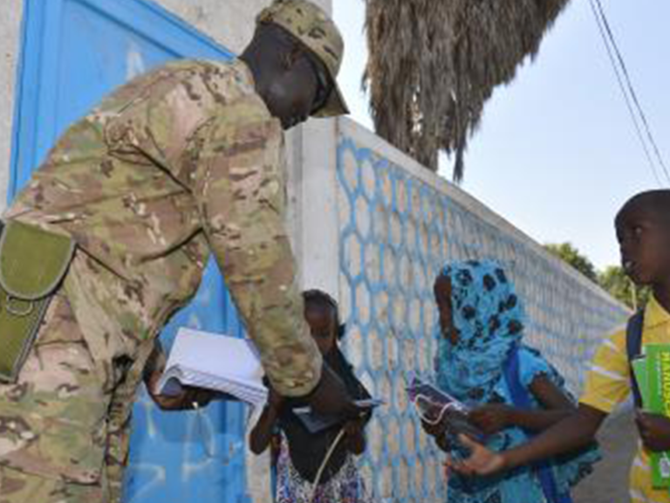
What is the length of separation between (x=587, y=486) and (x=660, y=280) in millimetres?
4711

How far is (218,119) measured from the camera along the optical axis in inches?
63.8

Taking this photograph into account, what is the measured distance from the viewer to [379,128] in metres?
9.98

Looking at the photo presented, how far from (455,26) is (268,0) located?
5594 mm

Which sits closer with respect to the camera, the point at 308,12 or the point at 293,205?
the point at 308,12

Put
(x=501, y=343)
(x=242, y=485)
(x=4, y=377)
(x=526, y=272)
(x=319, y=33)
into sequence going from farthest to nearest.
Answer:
(x=526, y=272)
(x=242, y=485)
(x=501, y=343)
(x=319, y=33)
(x=4, y=377)

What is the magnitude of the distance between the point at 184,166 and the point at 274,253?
9.3 inches

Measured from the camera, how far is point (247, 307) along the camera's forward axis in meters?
1.66

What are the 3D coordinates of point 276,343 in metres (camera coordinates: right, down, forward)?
(-0.11, 0.18, 1.70)

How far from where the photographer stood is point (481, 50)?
9.86 m

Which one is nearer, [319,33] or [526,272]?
[319,33]

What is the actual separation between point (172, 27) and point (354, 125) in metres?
1.62

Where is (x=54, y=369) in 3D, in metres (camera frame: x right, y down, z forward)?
(-0.49, 0.21, 1.52)

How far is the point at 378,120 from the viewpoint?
997 cm

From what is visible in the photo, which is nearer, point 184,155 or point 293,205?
point 184,155

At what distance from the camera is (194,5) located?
12.4 ft

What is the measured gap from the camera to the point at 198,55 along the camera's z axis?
378 cm

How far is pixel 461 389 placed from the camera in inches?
118

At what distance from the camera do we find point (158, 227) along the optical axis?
167 centimetres

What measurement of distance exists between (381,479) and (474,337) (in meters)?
1.94

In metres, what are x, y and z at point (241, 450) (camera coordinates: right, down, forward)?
(-0.42, 0.88, 3.88)

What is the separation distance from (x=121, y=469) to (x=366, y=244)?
3.32 meters

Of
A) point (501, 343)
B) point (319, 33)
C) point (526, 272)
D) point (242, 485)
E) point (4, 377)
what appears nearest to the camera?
point (4, 377)
